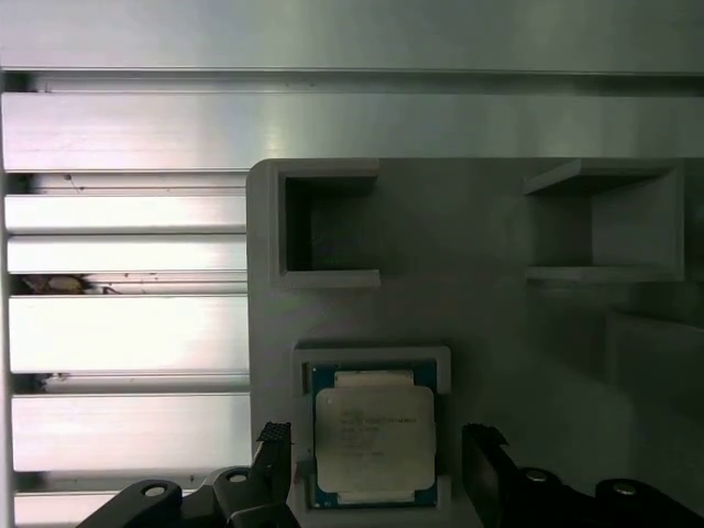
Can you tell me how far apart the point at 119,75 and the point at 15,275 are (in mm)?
90

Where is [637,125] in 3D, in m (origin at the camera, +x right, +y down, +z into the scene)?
(0.116, -0.058, 0.175)

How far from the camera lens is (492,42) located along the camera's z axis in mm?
173

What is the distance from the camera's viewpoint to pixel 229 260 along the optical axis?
6.83 inches

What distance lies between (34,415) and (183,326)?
70 millimetres

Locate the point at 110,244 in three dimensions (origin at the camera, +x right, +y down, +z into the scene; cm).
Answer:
(-9.6, -1.0, 17.3)

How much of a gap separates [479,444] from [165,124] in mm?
161

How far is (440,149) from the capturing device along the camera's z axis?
173 mm

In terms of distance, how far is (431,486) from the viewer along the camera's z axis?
159mm

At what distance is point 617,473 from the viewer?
174mm

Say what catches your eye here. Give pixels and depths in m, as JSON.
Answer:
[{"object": "tray", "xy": [495, 331], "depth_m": 0.170}, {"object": "cpu", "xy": [373, 436], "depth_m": 0.155}]

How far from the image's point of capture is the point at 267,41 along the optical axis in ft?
0.56

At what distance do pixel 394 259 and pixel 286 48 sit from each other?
0.306 ft

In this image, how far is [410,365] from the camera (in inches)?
6.23

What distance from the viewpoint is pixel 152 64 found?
6.68 inches
